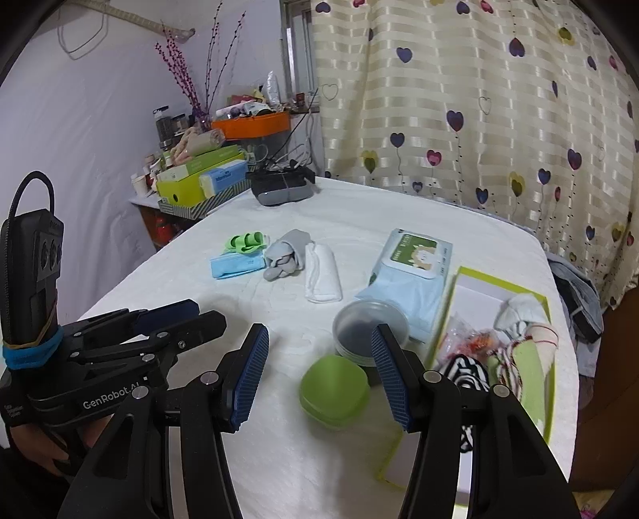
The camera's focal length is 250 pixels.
The span of the white cloth at (322, 285) from edge to edge is 4 centimeters.
Measured from the camera, the white cloth at (322, 285) is 32 centimeters away.
Going straight from the white cloth at (322, 285) to the green container at (334, 388) covers 16 centimeters.
